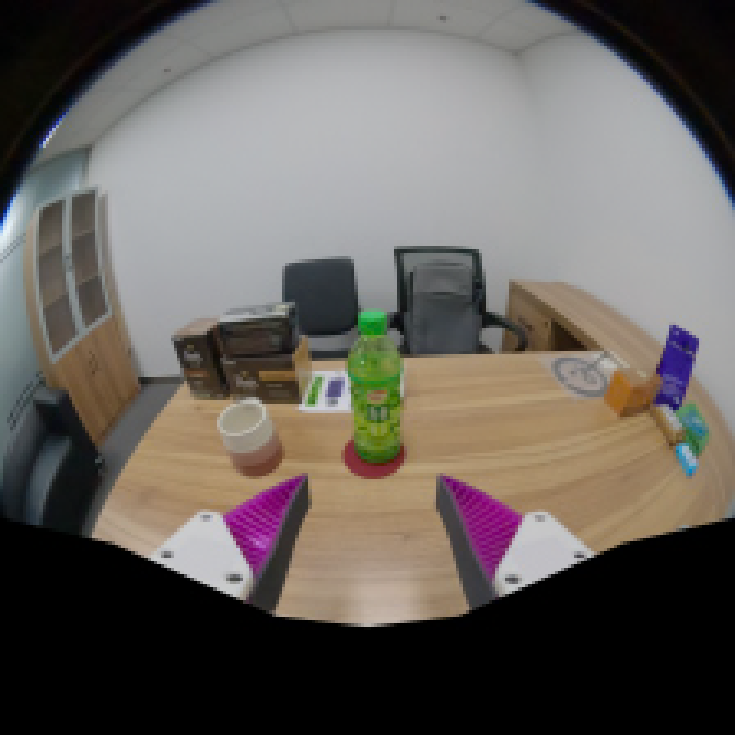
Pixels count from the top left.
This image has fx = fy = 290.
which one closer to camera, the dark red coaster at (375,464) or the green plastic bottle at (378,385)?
The green plastic bottle.
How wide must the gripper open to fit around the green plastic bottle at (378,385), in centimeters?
About 5.2 centimetres.
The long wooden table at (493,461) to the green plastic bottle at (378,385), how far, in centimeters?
About 20.7 centimetres.
